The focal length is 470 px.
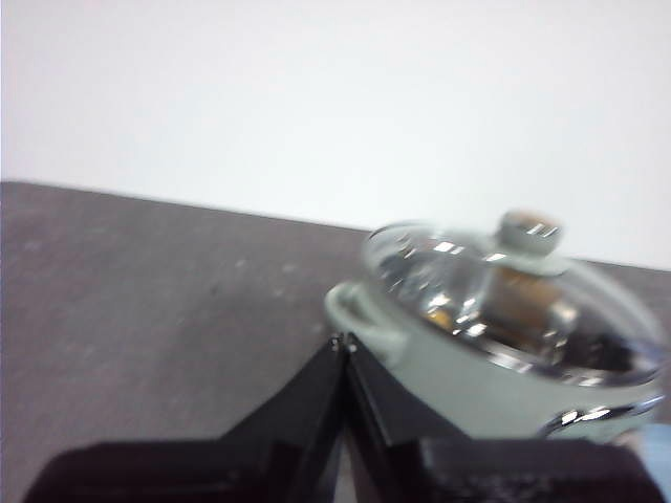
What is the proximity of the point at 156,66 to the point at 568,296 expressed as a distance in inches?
24.85

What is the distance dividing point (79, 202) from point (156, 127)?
0.526 ft

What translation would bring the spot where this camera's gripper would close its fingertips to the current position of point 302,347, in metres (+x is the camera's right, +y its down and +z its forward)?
(-0.042, 0.071, 0.354)

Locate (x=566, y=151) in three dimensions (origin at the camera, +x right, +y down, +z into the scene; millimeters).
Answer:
(407, -184, 874)

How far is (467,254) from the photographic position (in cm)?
45.6

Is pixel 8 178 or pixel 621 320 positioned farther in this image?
pixel 8 178

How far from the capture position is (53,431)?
332mm

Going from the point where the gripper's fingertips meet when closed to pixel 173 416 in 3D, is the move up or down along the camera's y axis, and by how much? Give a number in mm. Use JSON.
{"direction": "down", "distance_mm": 100}

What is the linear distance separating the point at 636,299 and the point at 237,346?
0.701m

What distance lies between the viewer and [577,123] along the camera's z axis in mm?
852

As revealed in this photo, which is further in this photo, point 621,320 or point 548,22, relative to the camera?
point 548,22

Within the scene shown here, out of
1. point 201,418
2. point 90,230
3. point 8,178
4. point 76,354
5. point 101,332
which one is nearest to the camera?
point 201,418

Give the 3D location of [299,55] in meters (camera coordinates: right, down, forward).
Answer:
(-0.068, -0.301, 0.730)

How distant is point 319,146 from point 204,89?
7.75 inches

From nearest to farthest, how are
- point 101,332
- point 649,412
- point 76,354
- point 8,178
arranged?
1. point 649,412
2. point 76,354
3. point 101,332
4. point 8,178

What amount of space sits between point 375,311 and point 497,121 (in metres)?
0.614

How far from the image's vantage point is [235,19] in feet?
2.277

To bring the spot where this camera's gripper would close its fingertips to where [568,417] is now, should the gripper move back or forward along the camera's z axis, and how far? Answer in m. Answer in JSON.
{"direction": "forward", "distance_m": 0.152}

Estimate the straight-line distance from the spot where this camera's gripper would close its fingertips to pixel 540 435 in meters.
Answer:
0.212

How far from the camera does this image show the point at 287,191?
822mm

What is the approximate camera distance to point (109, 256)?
57.4 cm

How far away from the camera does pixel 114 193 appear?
0.762m

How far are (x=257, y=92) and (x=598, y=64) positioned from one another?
572 millimetres

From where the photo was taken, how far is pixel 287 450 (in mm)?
65

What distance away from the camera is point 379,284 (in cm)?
33.6

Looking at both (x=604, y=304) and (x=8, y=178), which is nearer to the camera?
(x=604, y=304)

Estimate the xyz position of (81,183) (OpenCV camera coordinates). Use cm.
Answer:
(-41.0, -10.6, 74.8)
